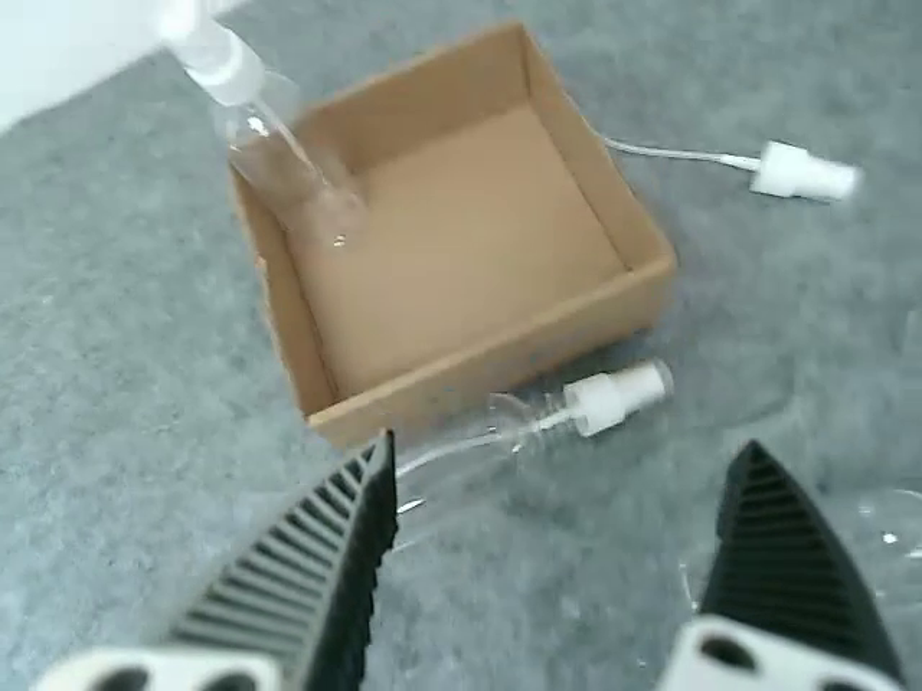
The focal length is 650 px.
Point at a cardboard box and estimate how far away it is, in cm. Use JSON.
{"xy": [510, 255], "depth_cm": 32.2}
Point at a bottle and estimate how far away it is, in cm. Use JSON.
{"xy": [309, 190], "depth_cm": 31.2}
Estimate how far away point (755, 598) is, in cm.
8.3
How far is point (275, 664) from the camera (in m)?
0.073
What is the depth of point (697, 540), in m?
0.261
